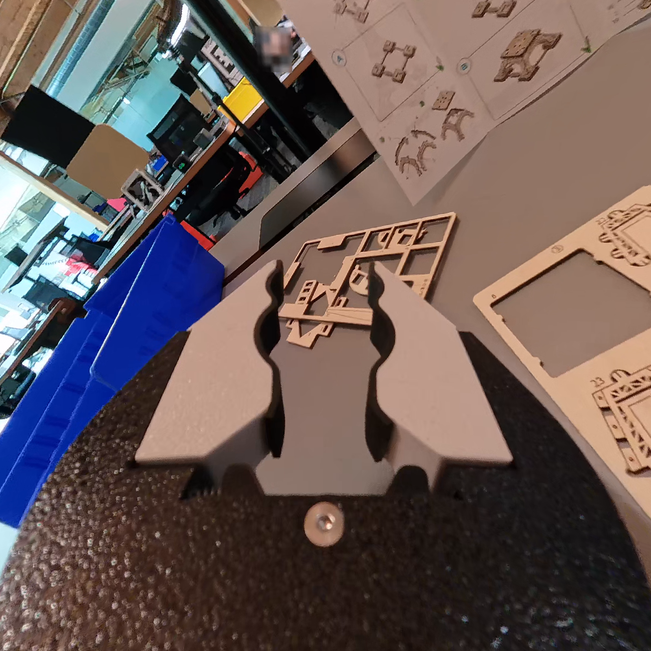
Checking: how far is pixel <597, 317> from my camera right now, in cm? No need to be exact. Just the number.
13

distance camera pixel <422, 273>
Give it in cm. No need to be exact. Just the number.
21

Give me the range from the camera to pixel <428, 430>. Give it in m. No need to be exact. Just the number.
0.07

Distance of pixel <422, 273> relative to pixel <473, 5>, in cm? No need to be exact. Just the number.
18

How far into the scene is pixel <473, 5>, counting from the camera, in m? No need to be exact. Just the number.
0.20

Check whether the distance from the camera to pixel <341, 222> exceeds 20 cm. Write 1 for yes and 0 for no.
1

